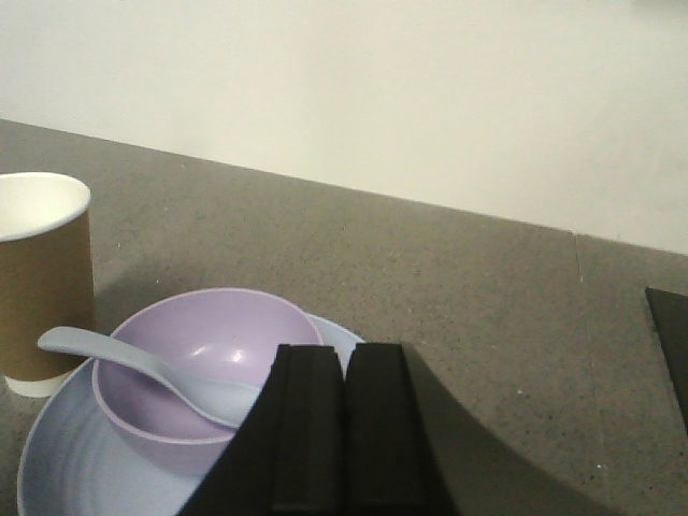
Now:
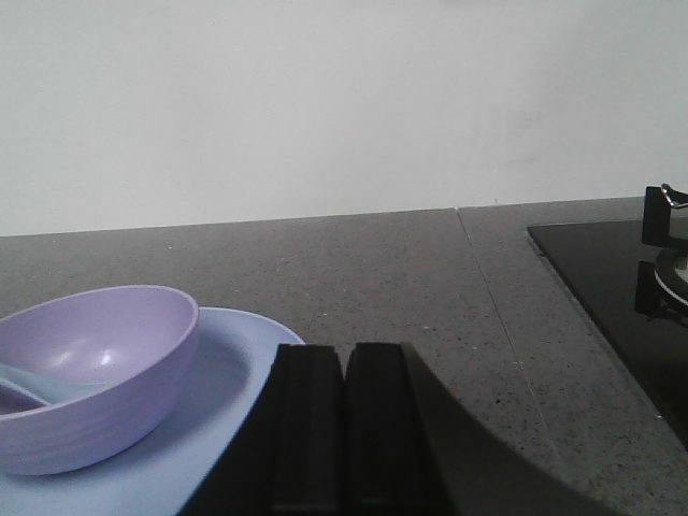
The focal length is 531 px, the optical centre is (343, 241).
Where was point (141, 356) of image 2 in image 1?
[261, 359]
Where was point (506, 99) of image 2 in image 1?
[668, 139]
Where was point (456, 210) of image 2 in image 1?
[574, 235]
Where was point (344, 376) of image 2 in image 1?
on the gripper
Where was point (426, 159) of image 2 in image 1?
[558, 177]
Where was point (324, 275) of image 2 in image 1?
[427, 289]
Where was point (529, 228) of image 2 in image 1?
[648, 289]
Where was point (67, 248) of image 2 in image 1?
[194, 179]
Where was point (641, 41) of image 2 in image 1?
out of view
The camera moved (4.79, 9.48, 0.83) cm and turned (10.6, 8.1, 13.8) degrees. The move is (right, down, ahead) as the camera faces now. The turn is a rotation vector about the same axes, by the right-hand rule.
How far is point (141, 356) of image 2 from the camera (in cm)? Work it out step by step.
Same point in image 1: (261, 359)
Lens distortion: small
Without the rotation = (261, 359) rotated by (-10.6, -8.1, -13.8) degrees = (221, 500)
Shift in y = 500 − 356 = 144 px
Pixels from centre = 500 − 241 = 259 px
Depth = (focal length × move down − pixels from centre × move ahead) / shift = (531 × 9.48 − 259 × 0.83) / 144 = (5033.88 − 214.97) / 144 = 4818.91 / 144 = 33.5 cm
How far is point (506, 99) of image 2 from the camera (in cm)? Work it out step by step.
Same point in image 1: (668, 139)
Lens distortion: small
Without the rotation = (668, 139) rotated by (-10.6, -8.1, -13.8) degrees = (547, 182)
Shift in y = 182 − 99 = 83 px
Pixels from centre = 182 − 241 = -59 px
Depth = (focal length × move down − pixels from centre × move ahead) / shift = (531 × 9.48 − (-59) × 0.83) / 83 = (5033.88 − (-48.97)) / 83 = 5082.85 / 83 = 61.2 cm
